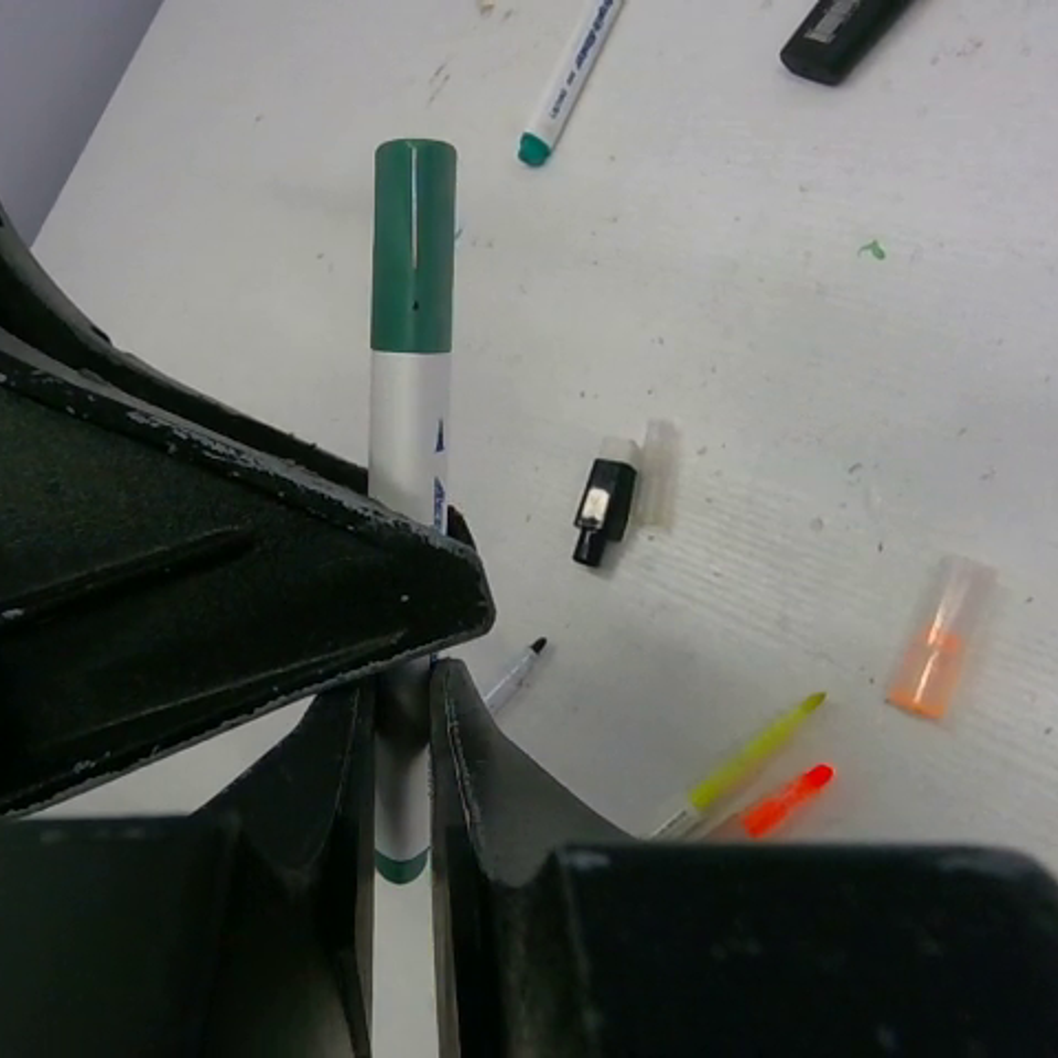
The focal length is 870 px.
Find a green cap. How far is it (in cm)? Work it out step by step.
Location: (415, 186)
Endpoints: (410, 352), (416, 140)
Apparent size = sqrt((416 - 410)^2 + (352 - 140)^2) = 212 px
Physical size ≈ 2.9 cm
Distance from the camera = focal length * physical size / apparent size = 870 * 2.9 / 212 = 11.9 cm
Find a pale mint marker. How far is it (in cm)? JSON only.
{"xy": [536, 144], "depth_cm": 33.4}
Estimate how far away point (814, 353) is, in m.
0.256
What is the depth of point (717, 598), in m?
0.252
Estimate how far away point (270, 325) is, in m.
0.408
